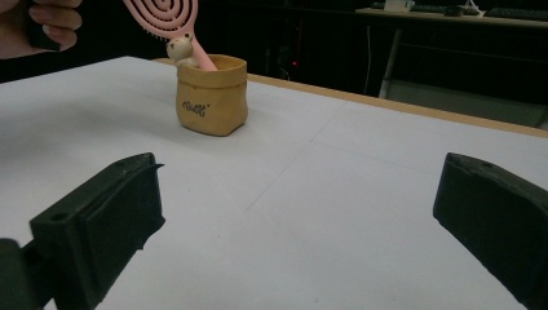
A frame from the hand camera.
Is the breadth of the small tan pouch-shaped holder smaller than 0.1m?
yes
